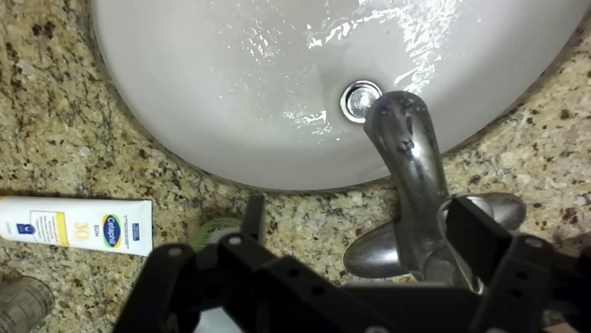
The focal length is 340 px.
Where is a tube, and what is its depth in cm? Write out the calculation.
Position in the image: (75, 225)
Opposite edges: (75, 247), (77, 198)
Size in the image = √((77 − 75)² + (247 − 198)²) = 49 px
True size ≈ 4.6 cm
Distance from the camera = focal length × true size ÷ size in the image = 340 × 4.6 ÷ 49 = 31.9 cm
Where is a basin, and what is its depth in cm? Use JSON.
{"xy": [221, 111], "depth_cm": 29.6}
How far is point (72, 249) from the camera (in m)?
0.34
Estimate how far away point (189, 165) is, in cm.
30.5
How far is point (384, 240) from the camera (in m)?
0.29
